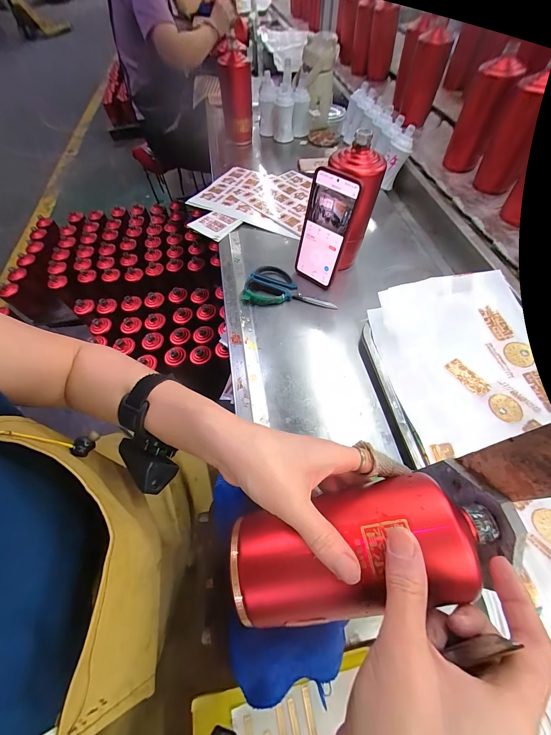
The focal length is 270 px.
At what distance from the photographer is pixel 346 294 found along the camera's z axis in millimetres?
495

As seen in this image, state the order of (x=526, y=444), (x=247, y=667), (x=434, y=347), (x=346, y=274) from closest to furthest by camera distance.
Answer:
(x=526, y=444) < (x=247, y=667) < (x=434, y=347) < (x=346, y=274)

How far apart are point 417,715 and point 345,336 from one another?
38.9 cm

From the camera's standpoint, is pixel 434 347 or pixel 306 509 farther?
pixel 434 347

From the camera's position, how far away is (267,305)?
1.544 ft

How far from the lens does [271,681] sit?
21.0 centimetres

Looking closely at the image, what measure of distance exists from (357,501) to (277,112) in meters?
1.078

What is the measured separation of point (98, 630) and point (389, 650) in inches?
5.89

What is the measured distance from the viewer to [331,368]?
1.330 ft

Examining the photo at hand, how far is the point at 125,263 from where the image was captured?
3.944ft

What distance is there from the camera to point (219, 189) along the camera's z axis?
0.659 m

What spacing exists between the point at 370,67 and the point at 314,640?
5.540ft

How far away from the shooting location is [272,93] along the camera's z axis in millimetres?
798

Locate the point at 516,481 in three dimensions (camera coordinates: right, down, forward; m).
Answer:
(0.172, 0.081, 0.192)

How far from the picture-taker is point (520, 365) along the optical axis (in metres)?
0.397

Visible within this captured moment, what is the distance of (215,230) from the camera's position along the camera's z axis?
1.898ft

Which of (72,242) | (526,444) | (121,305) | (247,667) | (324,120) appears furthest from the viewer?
(72,242)

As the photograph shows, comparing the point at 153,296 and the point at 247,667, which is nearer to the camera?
the point at 247,667

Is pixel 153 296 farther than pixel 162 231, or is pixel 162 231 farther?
pixel 162 231

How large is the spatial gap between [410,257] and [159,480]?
582mm

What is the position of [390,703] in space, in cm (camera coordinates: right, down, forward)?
(5.2, 15.3, 12.3)

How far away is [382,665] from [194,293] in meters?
1.097

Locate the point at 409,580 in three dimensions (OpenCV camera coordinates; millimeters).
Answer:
(78, 124, 157)
